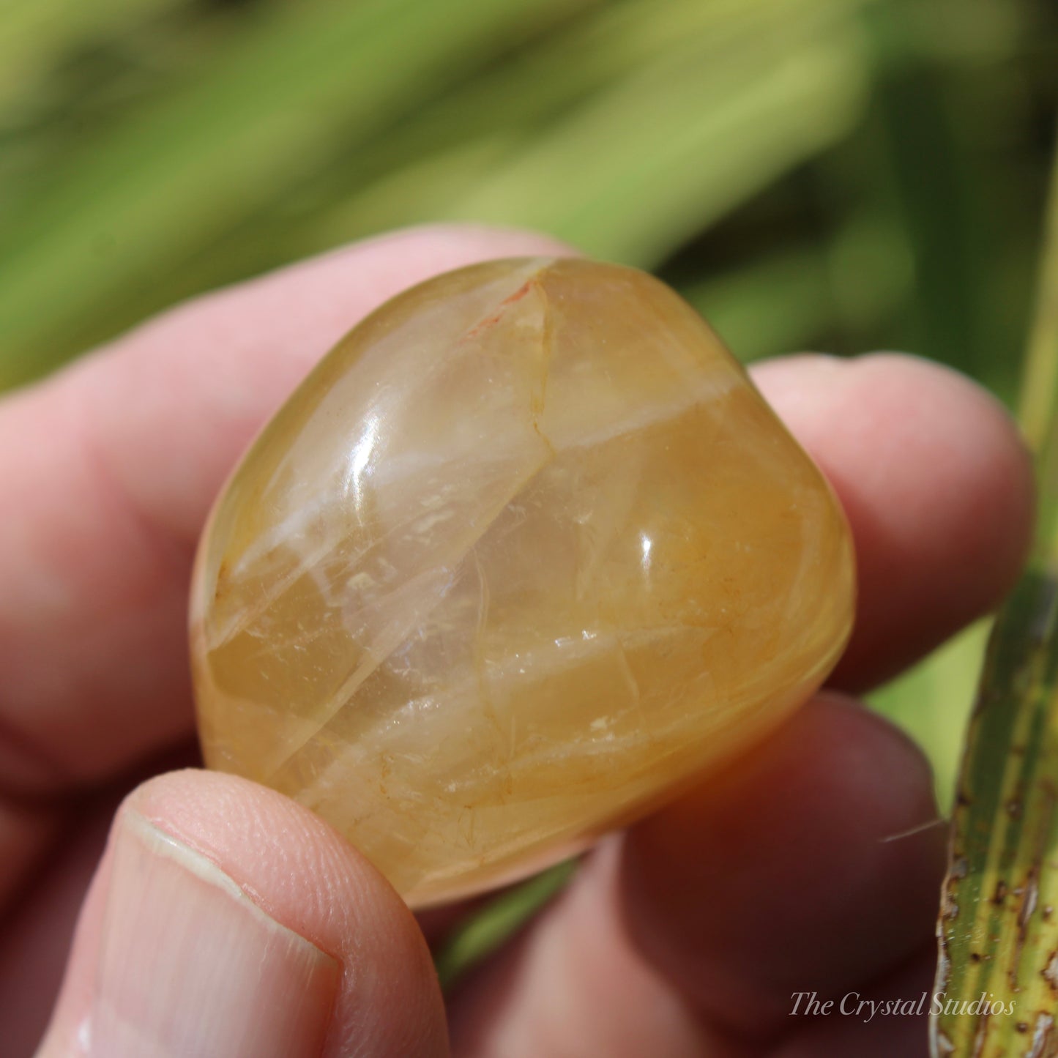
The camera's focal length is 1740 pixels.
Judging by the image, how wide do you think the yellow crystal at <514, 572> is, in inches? 1.3 inches.
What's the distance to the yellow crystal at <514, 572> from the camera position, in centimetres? 8.5 centimetres.
